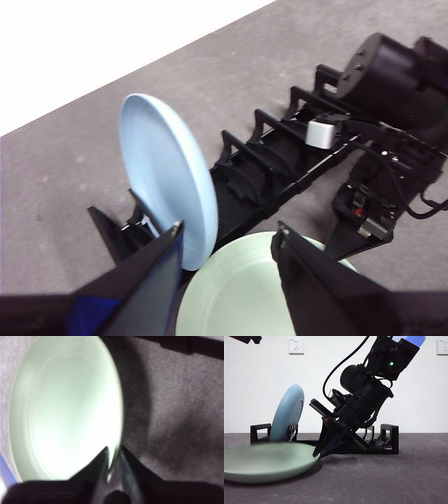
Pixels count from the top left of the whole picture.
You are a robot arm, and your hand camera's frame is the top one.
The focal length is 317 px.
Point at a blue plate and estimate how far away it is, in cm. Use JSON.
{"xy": [164, 176], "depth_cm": 39.8}
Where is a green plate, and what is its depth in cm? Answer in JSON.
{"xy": [238, 294], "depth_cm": 36.8}
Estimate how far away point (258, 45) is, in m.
0.746
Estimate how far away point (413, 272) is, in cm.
35.1
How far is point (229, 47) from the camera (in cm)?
76.2
